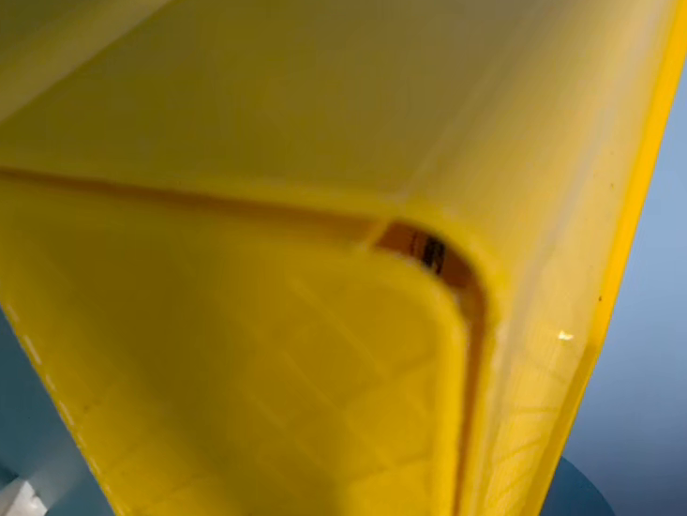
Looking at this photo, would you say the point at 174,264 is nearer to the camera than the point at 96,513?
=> yes
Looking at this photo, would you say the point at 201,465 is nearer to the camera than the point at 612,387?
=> yes
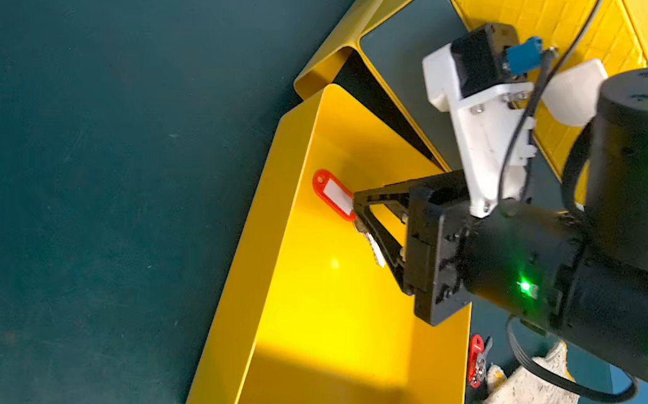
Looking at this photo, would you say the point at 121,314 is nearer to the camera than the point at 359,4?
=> yes
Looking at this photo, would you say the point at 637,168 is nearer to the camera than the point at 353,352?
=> yes
